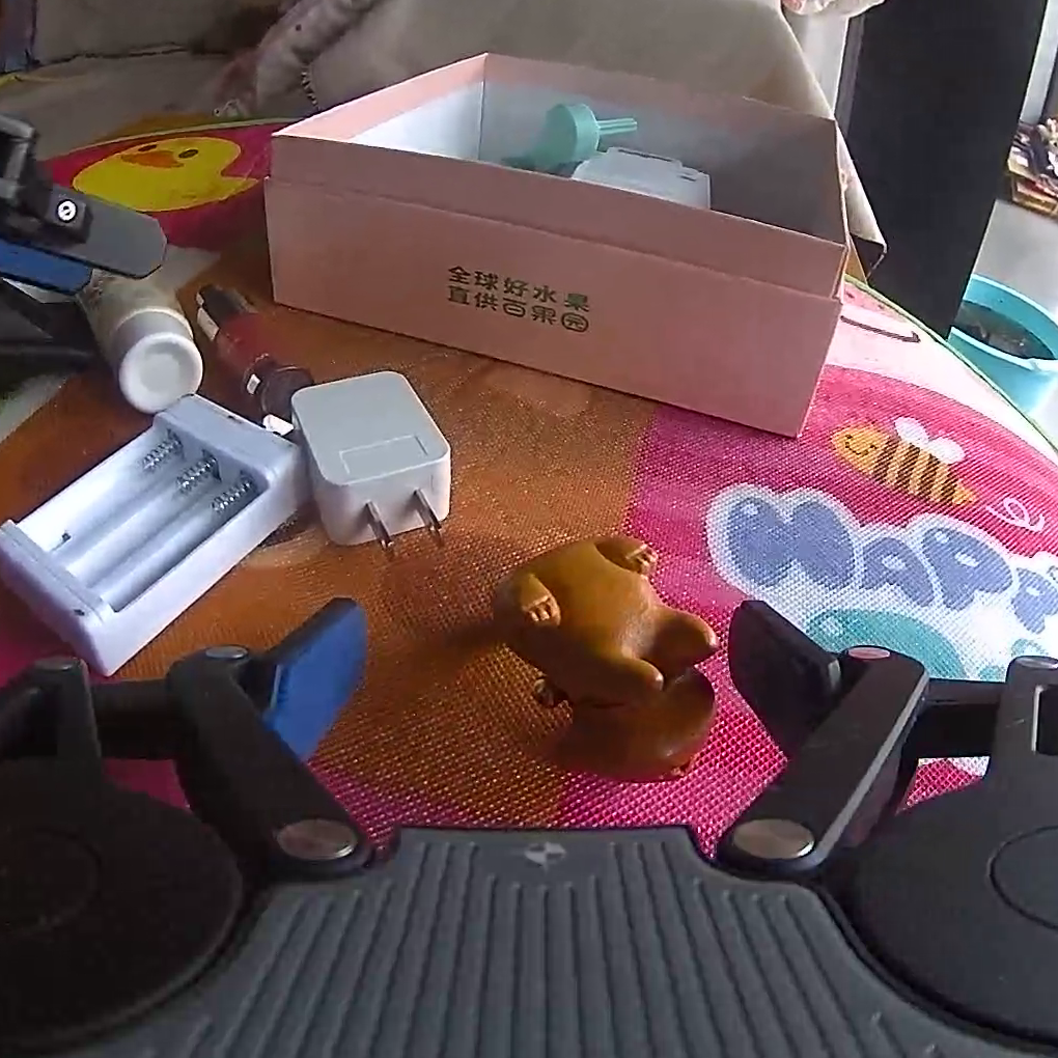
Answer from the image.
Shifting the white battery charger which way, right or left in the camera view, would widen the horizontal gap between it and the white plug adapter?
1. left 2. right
1.
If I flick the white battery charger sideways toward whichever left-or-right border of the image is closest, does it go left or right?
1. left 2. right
1.
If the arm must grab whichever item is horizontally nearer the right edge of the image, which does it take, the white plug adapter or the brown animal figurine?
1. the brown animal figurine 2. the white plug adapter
1.
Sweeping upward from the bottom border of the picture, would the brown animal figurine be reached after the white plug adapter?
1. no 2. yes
1.
